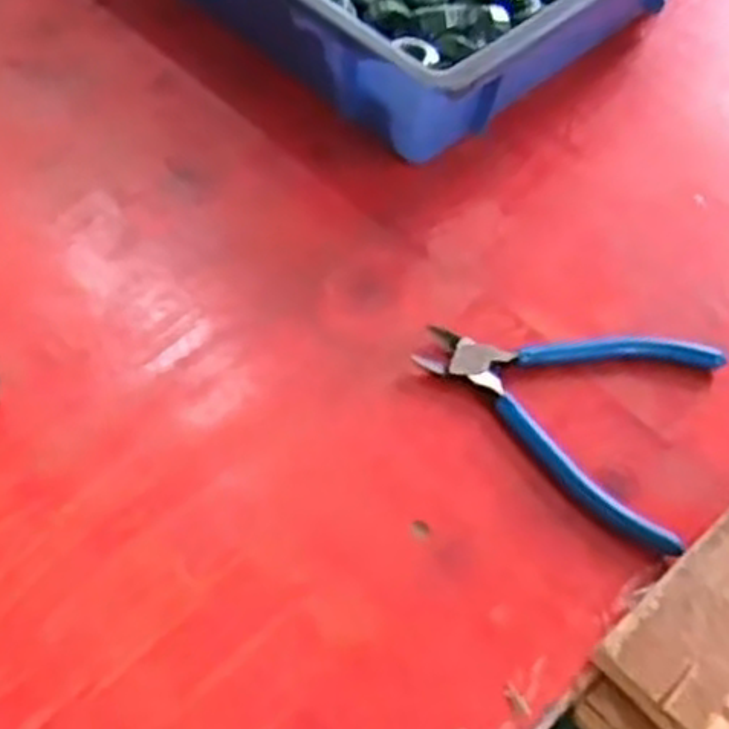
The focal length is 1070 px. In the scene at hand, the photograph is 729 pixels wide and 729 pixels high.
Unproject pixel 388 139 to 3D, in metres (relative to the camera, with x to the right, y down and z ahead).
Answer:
(0.014, -0.132, 0.631)

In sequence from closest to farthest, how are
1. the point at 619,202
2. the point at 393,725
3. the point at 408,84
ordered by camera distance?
the point at 393,725, the point at 408,84, the point at 619,202

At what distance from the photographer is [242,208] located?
1.958ft

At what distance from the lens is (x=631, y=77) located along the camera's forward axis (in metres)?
0.70

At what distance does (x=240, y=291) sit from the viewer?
56.6 centimetres

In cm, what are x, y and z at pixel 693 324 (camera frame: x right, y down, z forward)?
(17.2, -2.2, 59.6)

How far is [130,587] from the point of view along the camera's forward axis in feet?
1.55

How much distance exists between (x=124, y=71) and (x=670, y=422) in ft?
1.24

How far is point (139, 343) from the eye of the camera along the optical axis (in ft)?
1.78

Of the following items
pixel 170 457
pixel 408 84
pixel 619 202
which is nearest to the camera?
pixel 170 457

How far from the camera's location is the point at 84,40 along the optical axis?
667 millimetres

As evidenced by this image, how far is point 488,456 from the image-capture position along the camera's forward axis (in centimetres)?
53.4

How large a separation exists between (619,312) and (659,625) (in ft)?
0.59

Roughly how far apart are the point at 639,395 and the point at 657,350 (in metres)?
0.03

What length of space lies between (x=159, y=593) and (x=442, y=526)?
0.13m

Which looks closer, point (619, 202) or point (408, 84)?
point (408, 84)

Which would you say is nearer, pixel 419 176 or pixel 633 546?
pixel 633 546

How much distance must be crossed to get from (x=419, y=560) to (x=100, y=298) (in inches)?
8.34

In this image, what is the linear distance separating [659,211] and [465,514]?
0.24 metres

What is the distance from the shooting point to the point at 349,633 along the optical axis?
47.8 centimetres

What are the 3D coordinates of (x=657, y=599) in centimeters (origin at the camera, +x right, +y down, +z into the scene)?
(12.4, 10.0, 48.7)

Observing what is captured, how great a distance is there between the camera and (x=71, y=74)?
647 millimetres
